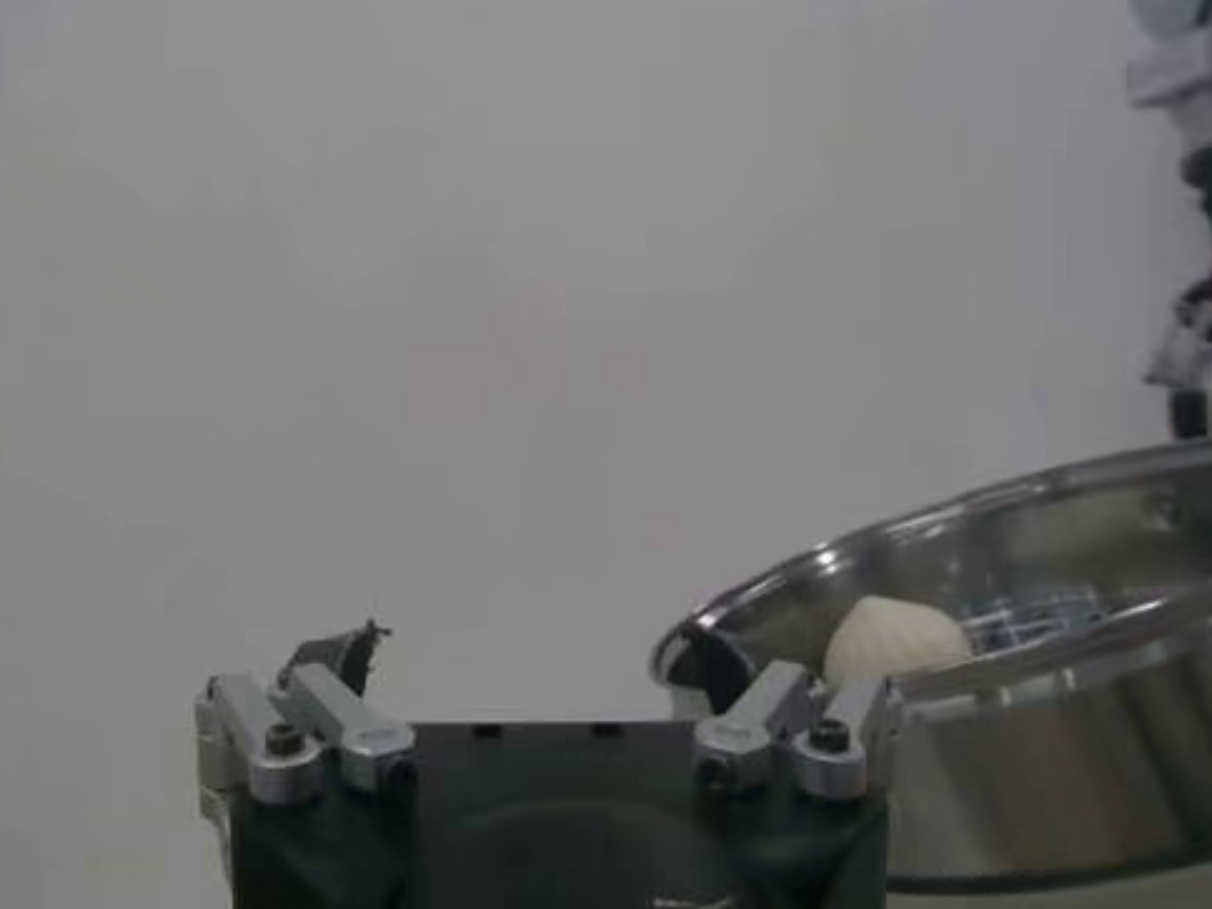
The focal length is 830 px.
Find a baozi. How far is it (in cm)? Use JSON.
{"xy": [897, 642], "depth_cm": 41.6}
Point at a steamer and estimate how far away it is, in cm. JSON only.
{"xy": [1037, 689], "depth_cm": 24.2}
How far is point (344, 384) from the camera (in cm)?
67.1
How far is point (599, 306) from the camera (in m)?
0.722
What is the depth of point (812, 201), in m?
0.780
